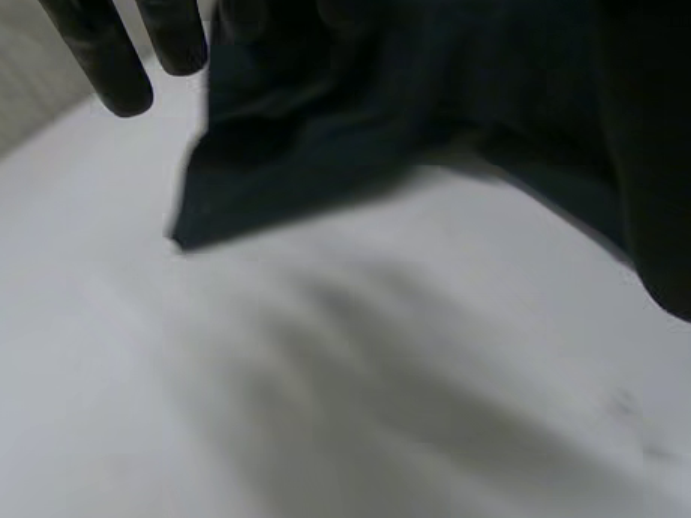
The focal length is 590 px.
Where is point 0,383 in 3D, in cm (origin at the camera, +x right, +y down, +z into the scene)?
(-18.1, 6.5, 31.2)

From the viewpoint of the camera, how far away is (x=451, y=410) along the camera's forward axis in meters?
0.216

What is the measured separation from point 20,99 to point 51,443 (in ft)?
1.639

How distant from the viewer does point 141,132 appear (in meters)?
0.517

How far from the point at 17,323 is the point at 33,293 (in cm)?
2.6

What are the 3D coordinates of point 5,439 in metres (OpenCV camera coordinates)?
(-0.158, 0.084, 0.278)

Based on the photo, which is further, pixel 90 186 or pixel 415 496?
pixel 90 186

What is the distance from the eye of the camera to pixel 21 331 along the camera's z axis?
13.50 inches

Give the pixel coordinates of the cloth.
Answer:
(445, 74)

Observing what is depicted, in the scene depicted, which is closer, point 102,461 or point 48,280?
point 102,461

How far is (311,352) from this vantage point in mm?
252

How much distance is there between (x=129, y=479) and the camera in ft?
0.767

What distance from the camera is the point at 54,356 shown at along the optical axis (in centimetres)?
31.1

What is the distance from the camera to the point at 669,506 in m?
0.179

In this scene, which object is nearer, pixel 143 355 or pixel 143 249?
pixel 143 355

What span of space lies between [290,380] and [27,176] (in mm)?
433

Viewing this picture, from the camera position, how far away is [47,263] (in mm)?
395

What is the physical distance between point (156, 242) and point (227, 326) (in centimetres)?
10.4
